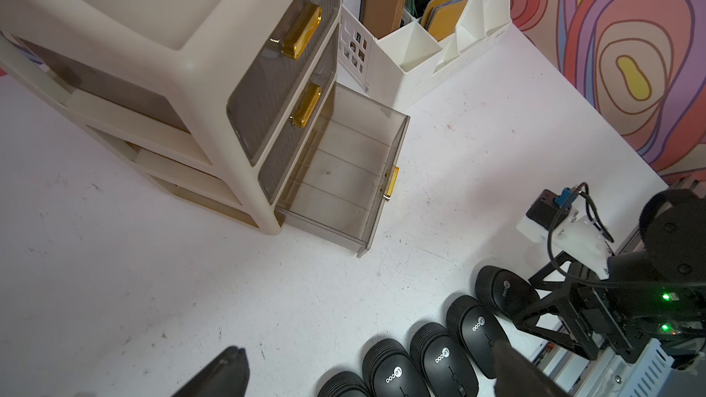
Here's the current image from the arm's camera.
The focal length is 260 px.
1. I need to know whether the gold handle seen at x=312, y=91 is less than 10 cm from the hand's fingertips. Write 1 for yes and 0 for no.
0
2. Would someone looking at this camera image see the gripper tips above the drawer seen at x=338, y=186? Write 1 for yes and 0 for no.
0.
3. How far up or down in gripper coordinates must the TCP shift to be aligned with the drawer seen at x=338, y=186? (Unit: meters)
You'd move 0.049 m down.
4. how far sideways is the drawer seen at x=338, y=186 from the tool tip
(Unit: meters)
Looks like 0.040 m to the left.
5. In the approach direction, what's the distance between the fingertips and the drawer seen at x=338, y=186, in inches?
About 11.6 in, forward only.
